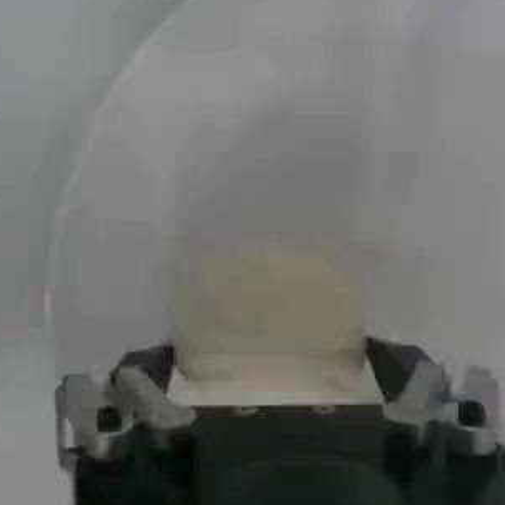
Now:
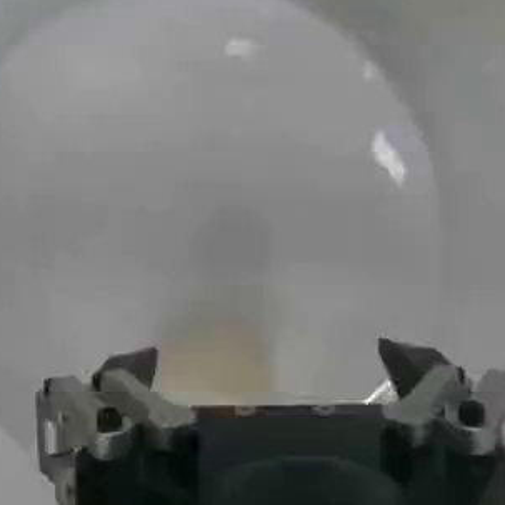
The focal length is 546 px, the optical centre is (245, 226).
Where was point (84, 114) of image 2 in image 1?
[245, 122]
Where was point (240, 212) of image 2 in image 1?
[462, 244]
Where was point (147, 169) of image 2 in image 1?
[334, 193]
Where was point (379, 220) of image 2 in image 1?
out of view
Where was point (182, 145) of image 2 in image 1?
[379, 156]
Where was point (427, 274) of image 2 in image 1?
out of view
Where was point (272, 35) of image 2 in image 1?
out of view
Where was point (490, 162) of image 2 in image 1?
out of view
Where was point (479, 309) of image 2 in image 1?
out of view
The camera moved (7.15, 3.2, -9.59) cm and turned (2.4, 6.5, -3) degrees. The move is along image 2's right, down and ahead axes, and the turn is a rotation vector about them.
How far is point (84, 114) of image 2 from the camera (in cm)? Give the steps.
Same point in image 1: (245, 122)
Lens distortion: small
With the camera's turn undone = (245, 122) rotated by (-2.4, -6.5, 3) degrees = (188, 144)
Parallax in x = 188 − 84 = 104 px
Pixels from centre = 188 − 245 = -57 px
Depth = (focal length × move right − pixels from centre × move ahead) / parallax = (546 × 7.15 − (-57) × (-9.59)) / 104 = (3903.9 − 546.63) / 104 = 3357.27 / 104 = 32.3 cm
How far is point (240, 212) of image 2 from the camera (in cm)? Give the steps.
Same point in image 1: (462, 244)
Lens distortion: small
With the camera's turn undone = (462, 244) rotated by (-2.4, -6.5, 3) degrees = (392, 275)
Parallax in x = 392 − 240 = 152 px
Pixels from centre = 392 − 245 = 147 px
Depth = (focal length × move right − pixels from centre × move ahead) / parallax = (546 × 7.15 − 147 × (-9.59)) / 152 = (3903.9 − (-1409.73)) / 152 = 5313.63 / 152 = 35.0 cm
